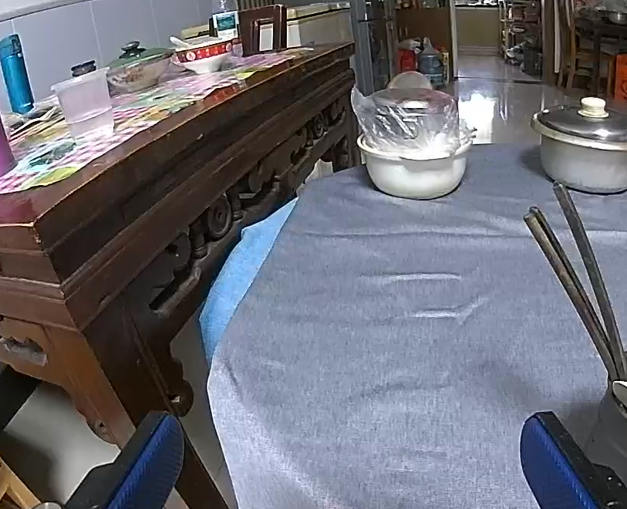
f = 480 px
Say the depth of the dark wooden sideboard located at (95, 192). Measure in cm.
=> About 39.3 centimeters.
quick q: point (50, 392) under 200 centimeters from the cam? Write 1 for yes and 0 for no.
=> 1
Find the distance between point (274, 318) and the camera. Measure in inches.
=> About 20.0 inches.
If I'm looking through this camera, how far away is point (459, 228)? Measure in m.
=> About 0.624 meters.
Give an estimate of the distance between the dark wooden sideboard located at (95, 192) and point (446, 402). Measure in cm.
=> About 35.9 centimeters.
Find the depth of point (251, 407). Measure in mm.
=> About 401 millimeters.
